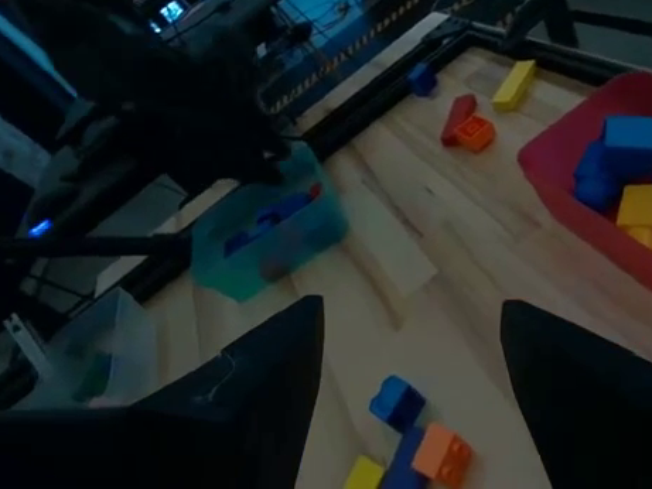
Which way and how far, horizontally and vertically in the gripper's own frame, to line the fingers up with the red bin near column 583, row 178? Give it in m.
Shift 0.161 meters right and 0.032 meters down.
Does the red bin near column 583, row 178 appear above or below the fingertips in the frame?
The red bin near column 583, row 178 appears above the fingertips in the frame.
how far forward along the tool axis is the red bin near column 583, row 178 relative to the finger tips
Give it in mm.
276 millimeters more.
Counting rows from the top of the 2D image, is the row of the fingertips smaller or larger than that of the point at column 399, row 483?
The row number is smaller for the fingertips.
